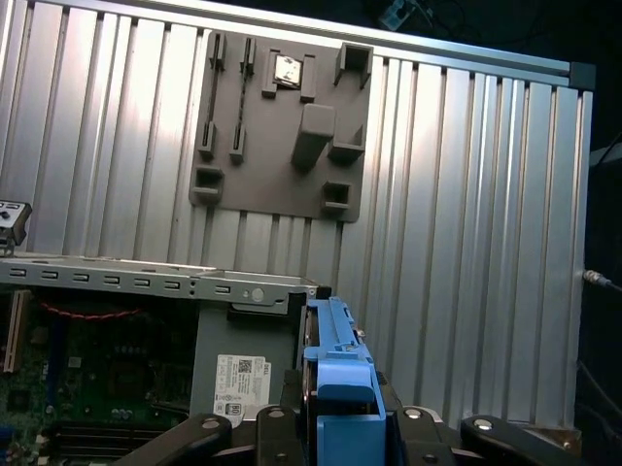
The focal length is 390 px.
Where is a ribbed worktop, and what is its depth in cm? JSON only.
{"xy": [466, 193], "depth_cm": 50.0}
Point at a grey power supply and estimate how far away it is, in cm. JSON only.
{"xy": [239, 374], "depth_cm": 30.3}
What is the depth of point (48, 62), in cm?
45.1
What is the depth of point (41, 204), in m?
0.44
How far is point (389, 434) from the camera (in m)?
0.11
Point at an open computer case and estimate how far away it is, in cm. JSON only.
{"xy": [147, 278], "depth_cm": 28.5}
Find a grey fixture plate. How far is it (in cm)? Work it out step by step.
Position in the image: (278, 126)
Endpoints: (273, 212), (290, 40)
Size in the image = sqrt((290 - 273)^2 + (212 - 40)^2) = 173 px
Real size ≈ 21.6 cm
Distance = focal length * real size / size in the image = 390 * 21.6 / 173 = 48.7 cm
